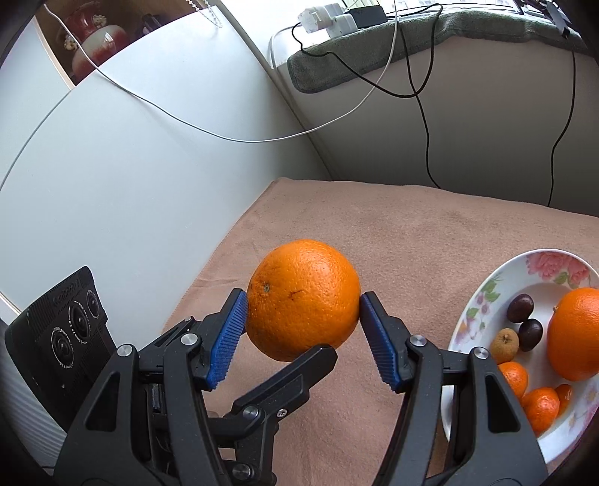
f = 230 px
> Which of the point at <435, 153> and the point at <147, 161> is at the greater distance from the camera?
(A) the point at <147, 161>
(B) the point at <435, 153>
(B) the point at <435, 153>
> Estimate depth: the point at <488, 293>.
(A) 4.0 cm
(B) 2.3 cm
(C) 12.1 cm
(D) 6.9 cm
(C) 12.1 cm
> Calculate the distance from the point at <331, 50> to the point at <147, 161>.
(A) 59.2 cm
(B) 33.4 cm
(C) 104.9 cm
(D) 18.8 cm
(B) 33.4 cm
